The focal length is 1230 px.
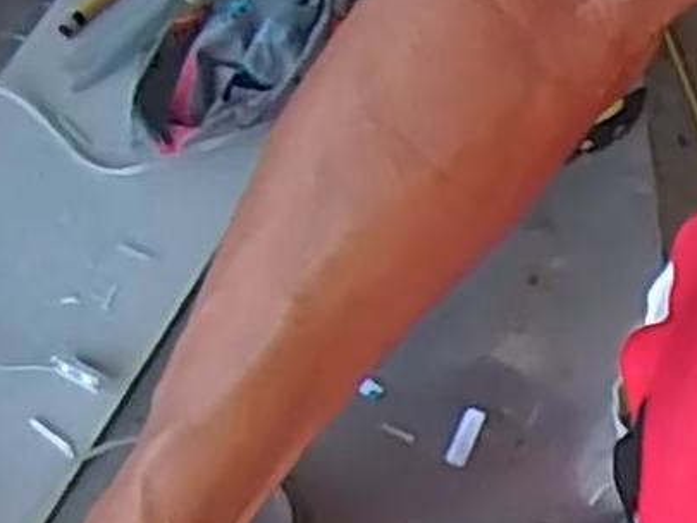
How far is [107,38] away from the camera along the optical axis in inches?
23.23

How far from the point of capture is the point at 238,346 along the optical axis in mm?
343

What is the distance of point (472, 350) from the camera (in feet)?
1.728

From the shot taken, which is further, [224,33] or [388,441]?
[224,33]

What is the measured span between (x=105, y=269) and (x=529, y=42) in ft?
0.942

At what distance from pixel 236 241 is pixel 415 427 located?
0.193 meters

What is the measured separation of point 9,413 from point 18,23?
0.667ft

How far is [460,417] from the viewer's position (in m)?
0.516

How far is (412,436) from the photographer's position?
0.514m

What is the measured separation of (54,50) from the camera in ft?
1.945

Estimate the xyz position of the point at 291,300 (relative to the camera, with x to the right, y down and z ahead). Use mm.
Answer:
(-15, 11, 334)

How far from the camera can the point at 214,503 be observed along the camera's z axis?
0.361m

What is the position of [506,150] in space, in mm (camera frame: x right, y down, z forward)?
(42, -29, 324)

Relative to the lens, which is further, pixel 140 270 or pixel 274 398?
pixel 140 270

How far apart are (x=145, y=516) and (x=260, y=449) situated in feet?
0.126

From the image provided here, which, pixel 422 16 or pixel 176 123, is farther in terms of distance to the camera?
pixel 176 123

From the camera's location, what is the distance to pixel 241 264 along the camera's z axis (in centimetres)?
34.5

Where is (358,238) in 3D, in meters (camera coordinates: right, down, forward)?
(0.003, -0.006, 0.329)

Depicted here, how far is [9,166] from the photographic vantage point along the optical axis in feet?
1.861

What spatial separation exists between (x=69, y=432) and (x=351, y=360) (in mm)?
203

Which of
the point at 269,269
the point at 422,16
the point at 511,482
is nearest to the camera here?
the point at 422,16

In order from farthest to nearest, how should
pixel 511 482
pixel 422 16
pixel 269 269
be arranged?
1. pixel 511 482
2. pixel 269 269
3. pixel 422 16

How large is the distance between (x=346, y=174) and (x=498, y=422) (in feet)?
0.727
